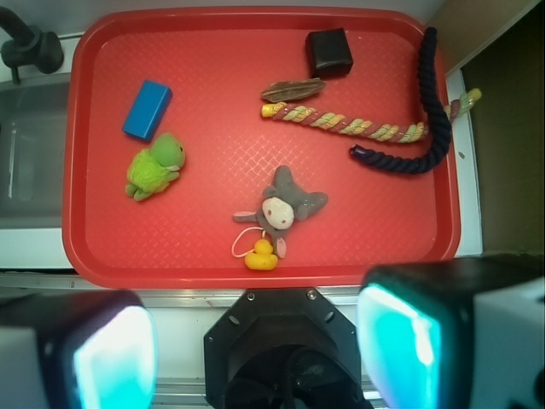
What is the Euclidean distance between the point at [217, 306] and the tray at pixel [256, 273]?
Around 5.7 centimetres

Let me know whether the point at [165, 137] is farther from the camera than 36 centimetres.
No

How much distance separates the camera from the tray at pixel [256, 273]?
Around 28.5 centimetres

camera to the fuzzy green plush at pixel [156, 167] distance pls
Around 27.5 centimetres

What's the range from the camera to the point at [448, 145]?
Around 29.2 centimetres

In this image, is the point at [217, 306] over 10 centimetres away from the camera?
Yes

